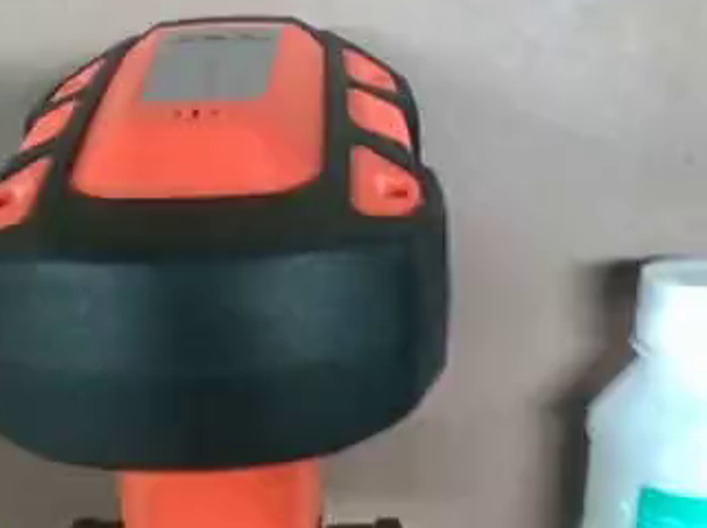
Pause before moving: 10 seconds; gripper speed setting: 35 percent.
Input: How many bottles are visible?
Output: One bottle
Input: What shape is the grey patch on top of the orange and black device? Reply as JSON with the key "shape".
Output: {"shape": "roughly rectangular"}
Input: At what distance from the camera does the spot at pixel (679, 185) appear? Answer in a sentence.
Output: Along the camera's viewing axis, the spot at pixel (679, 185) is 0.217 m out.
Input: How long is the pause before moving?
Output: The pause before moving is 10 seconds.
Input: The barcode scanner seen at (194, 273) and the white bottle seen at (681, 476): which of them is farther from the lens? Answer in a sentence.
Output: Of the barcode scanner seen at (194, 273) and the white bottle seen at (681, 476), the one sitting further away is the white bottle.
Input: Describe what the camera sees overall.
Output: A bulky orange and black device, which looks like a handheld scanner, fills much of the left side of the view. A pale container is partly visible at the right edge, and both are seen against a plain greyish background.
